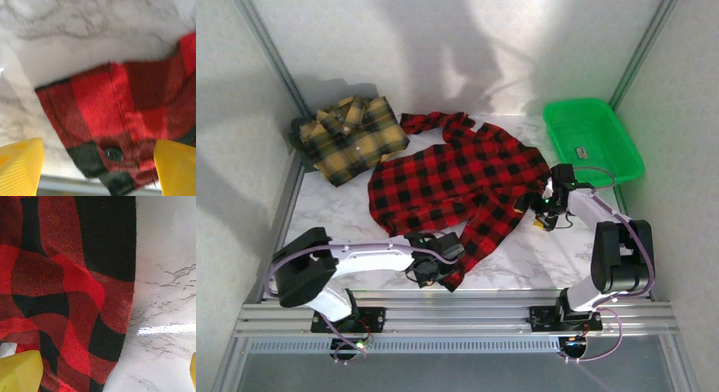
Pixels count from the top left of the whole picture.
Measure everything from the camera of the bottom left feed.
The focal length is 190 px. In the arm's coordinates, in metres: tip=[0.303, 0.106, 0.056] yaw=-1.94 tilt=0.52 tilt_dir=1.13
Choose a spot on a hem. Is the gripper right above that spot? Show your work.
Hem: at (133, 243)
Spot straight below the gripper: (150, 317)
Offset right in the picture ≈ -0.003 m
Offset up in the picture ≈ 0.053 m
Picture right, in the arm's axes = (cos(yaw), sin(yaw)) = (cos(-1.94), sin(-1.94)) = (-0.361, -0.933)
Picture up, in the arm's axes = (-sin(yaw), cos(yaw)) = (0.933, -0.361)
Move = offset right · picture right + offset up · picture up = -0.003 · (-0.361, -0.933) + 0.053 · (0.933, -0.361) = (0.051, -0.016) m
New position = tip + move = (0.303, 0.106) + (0.051, -0.016) = (0.354, 0.090) m
Length of the move = √(0.051² + (-0.016)²) = 0.053 m
Lined up (within 0.02 m)? 0.053 ≥ 0.02, so no
